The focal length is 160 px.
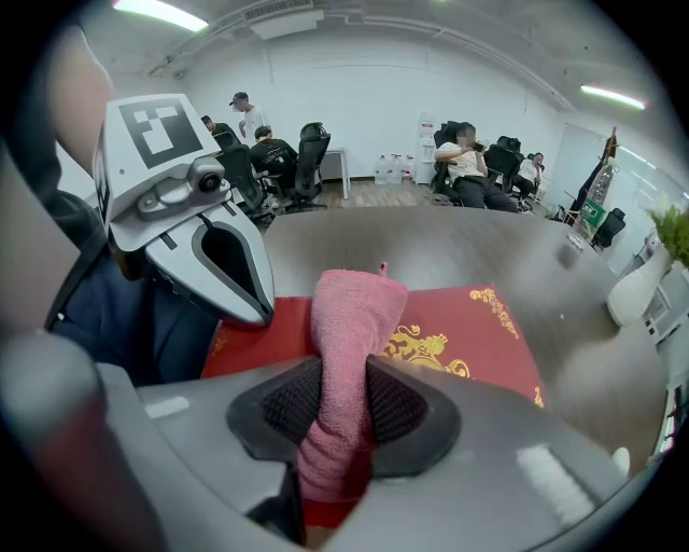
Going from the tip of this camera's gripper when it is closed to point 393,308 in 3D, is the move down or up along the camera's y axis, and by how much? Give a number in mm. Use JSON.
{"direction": "up", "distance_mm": 29}

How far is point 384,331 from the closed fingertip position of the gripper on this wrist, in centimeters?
3.9

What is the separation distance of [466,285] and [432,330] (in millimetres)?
134

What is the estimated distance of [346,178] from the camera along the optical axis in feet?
6.831

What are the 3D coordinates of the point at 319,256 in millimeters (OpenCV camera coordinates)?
(-39, -33, 260)

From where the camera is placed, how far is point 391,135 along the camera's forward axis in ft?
7.181

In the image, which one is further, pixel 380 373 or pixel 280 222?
pixel 280 222

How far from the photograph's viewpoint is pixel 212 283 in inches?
3.78

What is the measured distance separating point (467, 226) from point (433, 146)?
3103 millimetres

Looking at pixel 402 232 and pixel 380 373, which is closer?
pixel 380 373

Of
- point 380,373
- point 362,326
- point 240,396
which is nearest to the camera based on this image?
point 240,396

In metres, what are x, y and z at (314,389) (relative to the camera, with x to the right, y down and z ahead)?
(-0.018, 0.069, 0.087)

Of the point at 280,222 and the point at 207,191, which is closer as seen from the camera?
the point at 207,191

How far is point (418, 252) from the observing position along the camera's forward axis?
248 millimetres

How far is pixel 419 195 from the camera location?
2244 millimetres

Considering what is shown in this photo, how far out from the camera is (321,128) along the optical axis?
1.226 metres

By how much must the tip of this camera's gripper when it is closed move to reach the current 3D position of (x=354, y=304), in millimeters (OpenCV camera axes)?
(15, -34, 4)

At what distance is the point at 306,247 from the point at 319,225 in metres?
0.074

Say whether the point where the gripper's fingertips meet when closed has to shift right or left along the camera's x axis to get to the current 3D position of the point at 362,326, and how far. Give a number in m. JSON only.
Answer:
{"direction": "right", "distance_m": 0.019}

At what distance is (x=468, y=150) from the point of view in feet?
3.597

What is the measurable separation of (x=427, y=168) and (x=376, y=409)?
344.3 cm

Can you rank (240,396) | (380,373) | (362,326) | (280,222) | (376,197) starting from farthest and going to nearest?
(376,197), (280,222), (362,326), (380,373), (240,396)

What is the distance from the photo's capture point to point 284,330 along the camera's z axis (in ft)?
0.419

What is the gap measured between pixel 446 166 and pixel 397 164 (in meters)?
1.542

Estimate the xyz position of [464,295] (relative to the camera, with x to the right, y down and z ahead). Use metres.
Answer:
(0.112, 0.018, 0.130)

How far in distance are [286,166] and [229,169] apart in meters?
0.626

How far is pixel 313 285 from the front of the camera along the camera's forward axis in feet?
0.712
